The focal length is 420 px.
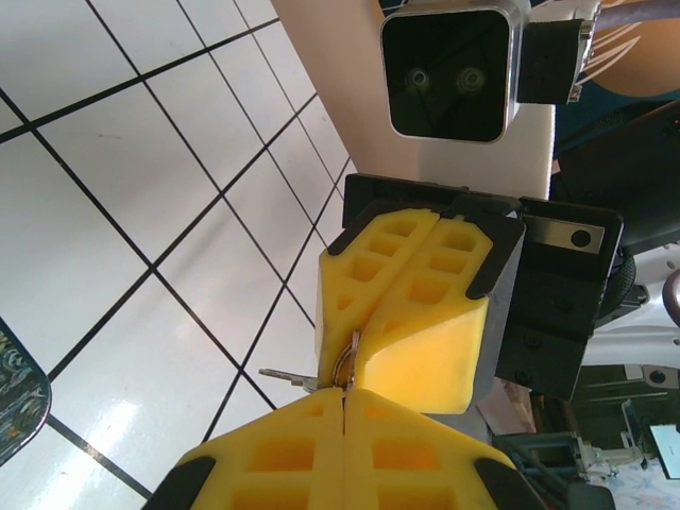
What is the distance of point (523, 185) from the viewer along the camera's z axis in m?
0.15

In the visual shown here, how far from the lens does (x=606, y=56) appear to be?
20.41 inches

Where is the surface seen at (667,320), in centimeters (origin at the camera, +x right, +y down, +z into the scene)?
(22.3, 4.2, 28.1)

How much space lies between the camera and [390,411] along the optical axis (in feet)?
0.26

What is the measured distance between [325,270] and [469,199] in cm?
6.1

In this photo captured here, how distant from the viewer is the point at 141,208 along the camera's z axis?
10.68 inches

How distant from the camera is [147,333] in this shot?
0.825 feet

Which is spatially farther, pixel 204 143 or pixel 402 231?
pixel 204 143

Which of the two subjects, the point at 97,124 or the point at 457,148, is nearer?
the point at 457,148

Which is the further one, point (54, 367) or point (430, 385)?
point (54, 367)

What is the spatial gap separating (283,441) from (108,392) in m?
0.19

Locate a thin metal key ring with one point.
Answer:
[350, 358]

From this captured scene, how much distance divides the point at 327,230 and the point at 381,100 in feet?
0.78

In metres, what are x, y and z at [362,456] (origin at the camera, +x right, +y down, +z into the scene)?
(0.004, 0.031, 0.064)

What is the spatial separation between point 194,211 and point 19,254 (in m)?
0.12

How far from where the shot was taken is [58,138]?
234 millimetres

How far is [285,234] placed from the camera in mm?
412

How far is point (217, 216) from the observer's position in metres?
0.33
